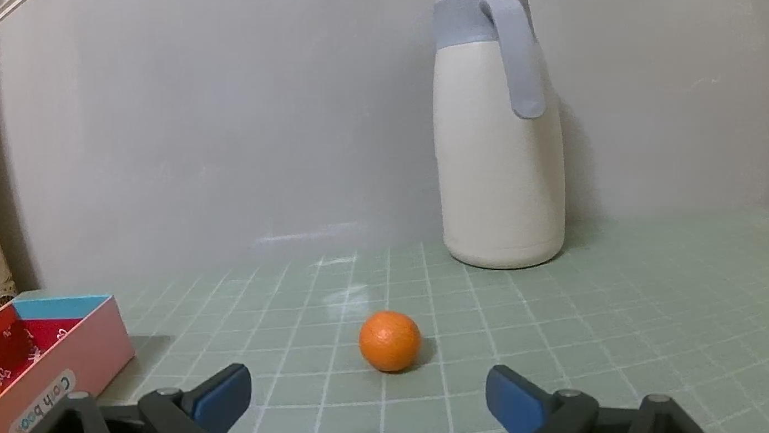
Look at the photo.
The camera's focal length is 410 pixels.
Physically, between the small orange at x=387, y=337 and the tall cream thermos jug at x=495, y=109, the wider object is the tall cream thermos jug.
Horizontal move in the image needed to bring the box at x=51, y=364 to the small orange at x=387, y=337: right.
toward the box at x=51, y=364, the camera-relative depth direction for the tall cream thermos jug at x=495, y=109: closer
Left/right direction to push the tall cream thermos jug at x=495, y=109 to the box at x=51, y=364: left.
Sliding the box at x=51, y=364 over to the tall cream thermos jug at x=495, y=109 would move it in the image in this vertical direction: up.
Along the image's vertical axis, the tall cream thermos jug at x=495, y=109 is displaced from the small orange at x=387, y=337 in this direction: up.
